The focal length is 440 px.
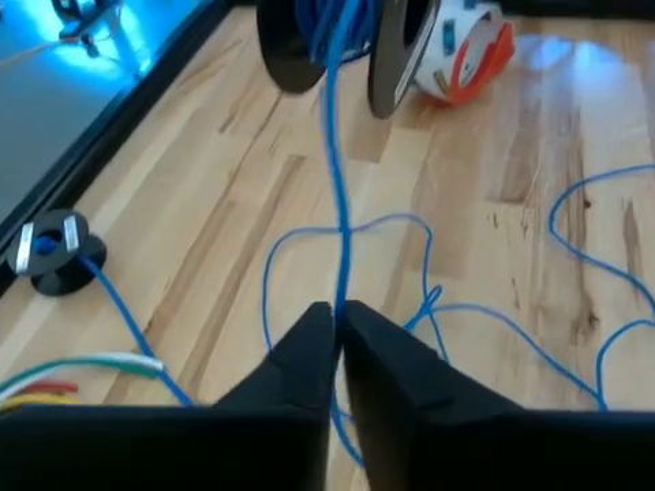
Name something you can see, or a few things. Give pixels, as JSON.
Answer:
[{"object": "blue cord", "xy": [340, 206]}]

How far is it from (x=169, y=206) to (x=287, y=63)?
11.93 inches

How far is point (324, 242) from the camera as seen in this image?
1.190 feet

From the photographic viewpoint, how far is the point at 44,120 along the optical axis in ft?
6.352

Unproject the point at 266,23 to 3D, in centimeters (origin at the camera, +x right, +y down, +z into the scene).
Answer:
(-1.7, -6.1, 12.0)

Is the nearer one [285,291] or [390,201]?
[285,291]

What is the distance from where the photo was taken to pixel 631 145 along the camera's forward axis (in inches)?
15.88

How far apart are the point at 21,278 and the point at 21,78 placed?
2447 millimetres

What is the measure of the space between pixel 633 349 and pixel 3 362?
44.1 centimetres

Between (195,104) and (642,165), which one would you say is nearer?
(642,165)

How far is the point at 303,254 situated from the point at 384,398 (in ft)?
0.947

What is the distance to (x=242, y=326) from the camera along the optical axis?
0.320 metres

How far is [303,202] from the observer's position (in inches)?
15.35

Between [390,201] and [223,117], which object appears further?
[223,117]

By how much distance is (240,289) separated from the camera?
34.0 cm

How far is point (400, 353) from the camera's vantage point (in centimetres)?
7.5

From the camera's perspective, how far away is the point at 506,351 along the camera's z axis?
300 millimetres

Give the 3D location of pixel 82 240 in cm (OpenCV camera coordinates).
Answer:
(-19.7, -0.4, 33.7)
